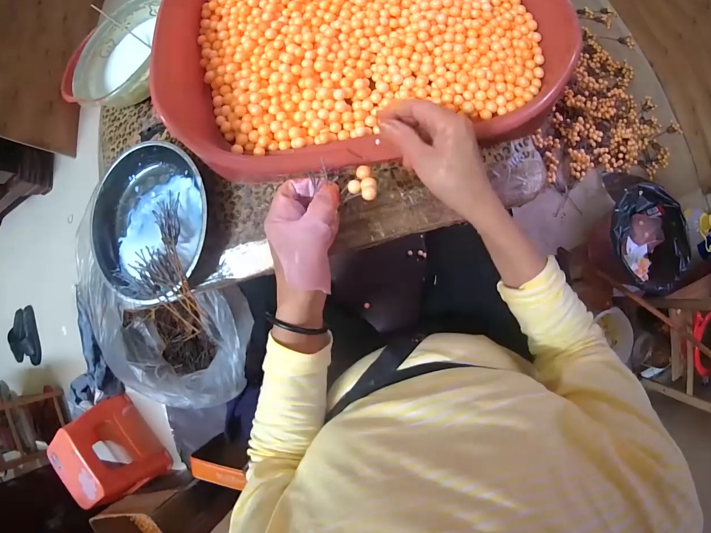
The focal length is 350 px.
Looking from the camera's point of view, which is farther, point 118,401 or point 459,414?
point 118,401

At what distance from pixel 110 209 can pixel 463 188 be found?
1.484 feet

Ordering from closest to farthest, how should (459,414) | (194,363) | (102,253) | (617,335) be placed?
1. (459,414)
2. (102,253)
3. (617,335)
4. (194,363)

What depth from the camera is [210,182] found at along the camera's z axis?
401 millimetres

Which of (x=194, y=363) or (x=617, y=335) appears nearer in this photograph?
(x=617, y=335)

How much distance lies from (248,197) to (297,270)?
0.475 ft

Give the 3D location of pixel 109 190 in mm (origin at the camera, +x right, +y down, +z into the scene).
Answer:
(-343, -105, 395)

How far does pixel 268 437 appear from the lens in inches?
13.04

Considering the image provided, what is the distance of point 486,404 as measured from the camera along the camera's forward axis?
262 millimetres

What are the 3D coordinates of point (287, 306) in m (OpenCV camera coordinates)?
(-0.063, 0.037, 0.318)

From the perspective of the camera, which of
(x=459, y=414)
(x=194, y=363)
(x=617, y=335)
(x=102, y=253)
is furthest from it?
(x=194, y=363)

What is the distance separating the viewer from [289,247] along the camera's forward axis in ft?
1.02

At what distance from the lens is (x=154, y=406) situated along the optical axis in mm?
924

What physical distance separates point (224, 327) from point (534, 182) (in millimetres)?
671

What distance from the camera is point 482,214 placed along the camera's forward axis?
0.957 ft

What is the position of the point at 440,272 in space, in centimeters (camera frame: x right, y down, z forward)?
(12.2, 0.8, 49.3)

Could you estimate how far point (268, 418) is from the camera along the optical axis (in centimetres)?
33.6

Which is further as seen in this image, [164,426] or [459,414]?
[164,426]

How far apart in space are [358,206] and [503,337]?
0.27 m

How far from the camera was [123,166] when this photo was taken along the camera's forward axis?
1.273ft

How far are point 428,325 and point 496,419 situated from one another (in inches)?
10.31

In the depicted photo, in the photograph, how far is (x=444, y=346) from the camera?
0.36 metres

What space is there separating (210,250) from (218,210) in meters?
0.05
